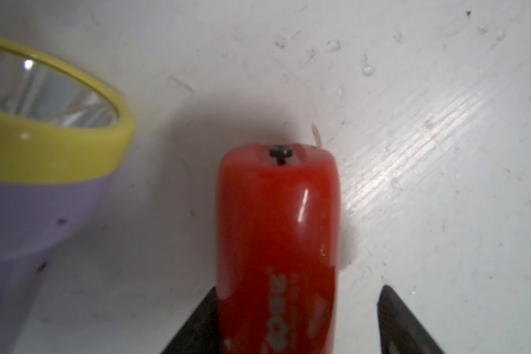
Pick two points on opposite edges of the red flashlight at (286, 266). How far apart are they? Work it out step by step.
True size ~ 3.4 cm
Edge pixels: (217, 266), (336, 266)
Size in the image = 336 - 217 = 119 px
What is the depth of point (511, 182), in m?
0.112
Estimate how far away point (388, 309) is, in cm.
8.4
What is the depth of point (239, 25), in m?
0.084
